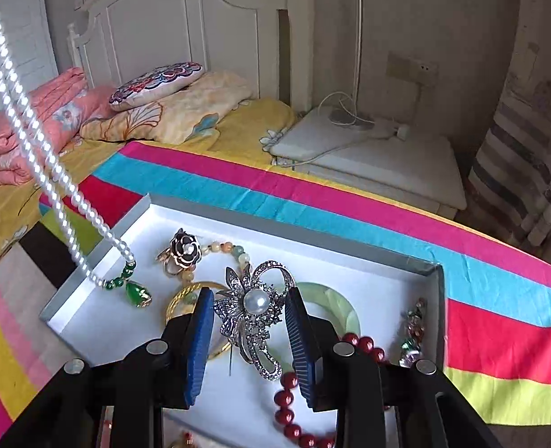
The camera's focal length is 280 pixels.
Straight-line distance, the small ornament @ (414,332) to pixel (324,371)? It comes to 15.0cm.
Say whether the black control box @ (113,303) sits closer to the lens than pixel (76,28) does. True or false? I can't see the black control box here.
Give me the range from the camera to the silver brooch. Approximately 12.7cm.
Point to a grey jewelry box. (437,314)
